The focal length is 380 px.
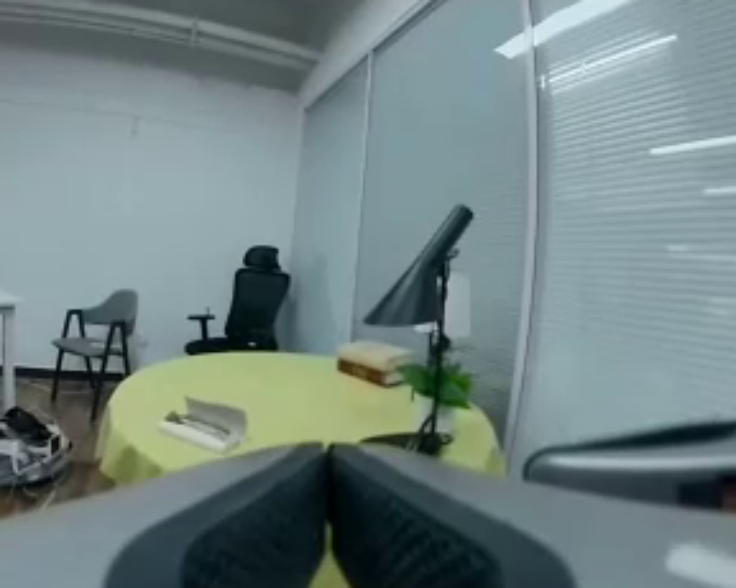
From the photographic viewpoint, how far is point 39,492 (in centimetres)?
119.5

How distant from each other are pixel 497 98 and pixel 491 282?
0.66m

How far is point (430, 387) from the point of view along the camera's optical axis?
2.788ft

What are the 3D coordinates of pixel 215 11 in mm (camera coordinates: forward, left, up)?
(2502, 1201, 2318)

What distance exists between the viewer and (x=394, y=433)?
0.84 meters

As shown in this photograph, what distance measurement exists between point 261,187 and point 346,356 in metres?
2.21

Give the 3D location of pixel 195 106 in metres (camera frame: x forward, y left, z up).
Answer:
(2.738, 1.404, 1.547)

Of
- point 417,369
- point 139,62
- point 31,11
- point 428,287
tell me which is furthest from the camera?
point 139,62

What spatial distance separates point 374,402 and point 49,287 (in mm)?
2733

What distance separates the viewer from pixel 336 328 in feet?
7.50

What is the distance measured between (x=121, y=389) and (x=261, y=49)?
275.5cm

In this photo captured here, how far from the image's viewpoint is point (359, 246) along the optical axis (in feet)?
6.85

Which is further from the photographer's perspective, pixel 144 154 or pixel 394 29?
pixel 144 154

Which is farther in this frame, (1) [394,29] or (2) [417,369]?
(1) [394,29]

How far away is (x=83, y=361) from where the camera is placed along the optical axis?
2.52m

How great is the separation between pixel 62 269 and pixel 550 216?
10.218 feet

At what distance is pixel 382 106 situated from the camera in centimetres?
192.5

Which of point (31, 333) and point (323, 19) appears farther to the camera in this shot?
point (323, 19)

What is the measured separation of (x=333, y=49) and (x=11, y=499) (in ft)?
10.62

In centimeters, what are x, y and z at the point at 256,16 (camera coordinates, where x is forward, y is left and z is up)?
(266.3, 88.9, 233.8)

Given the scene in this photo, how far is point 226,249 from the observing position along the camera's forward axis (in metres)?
2.97

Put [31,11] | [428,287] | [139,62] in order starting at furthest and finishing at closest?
[139,62] > [31,11] > [428,287]

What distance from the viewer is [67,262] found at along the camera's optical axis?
238.8 cm
